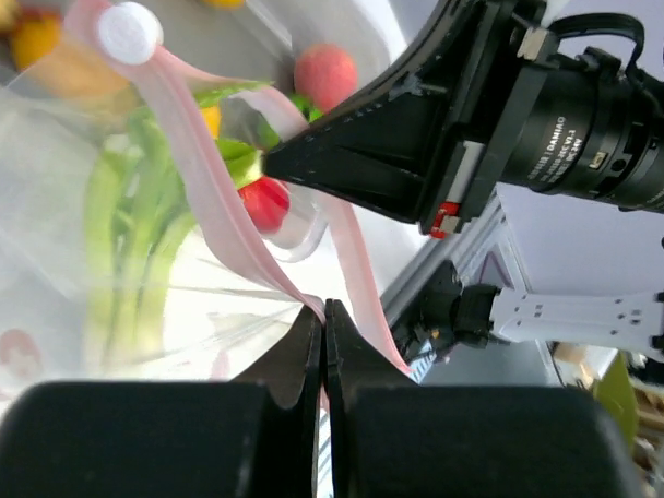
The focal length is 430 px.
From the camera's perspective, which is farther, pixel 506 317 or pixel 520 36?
pixel 506 317

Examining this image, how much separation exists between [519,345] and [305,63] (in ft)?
2.464

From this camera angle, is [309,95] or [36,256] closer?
[36,256]

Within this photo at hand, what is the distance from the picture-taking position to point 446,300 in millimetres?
684

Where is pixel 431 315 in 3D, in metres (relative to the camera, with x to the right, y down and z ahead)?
(0.160, 0.106, 0.682)

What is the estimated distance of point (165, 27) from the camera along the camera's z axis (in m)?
0.443

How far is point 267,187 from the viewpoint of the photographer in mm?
444

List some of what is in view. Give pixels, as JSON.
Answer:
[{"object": "pink zipper strip", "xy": [227, 214]}]

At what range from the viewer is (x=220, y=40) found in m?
0.483

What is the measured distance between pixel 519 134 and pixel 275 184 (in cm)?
32.0

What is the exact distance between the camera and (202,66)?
46.8 cm

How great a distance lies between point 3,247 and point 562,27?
0.277 m

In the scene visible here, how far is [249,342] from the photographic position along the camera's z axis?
1.044ft

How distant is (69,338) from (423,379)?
1.931 ft

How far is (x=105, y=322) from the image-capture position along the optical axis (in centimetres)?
23.2

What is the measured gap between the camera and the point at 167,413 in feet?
0.103

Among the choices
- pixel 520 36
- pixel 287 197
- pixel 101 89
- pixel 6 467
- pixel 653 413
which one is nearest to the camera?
pixel 6 467

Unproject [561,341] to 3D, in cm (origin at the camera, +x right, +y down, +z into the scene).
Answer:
(27.5, 11.0, 50.4)
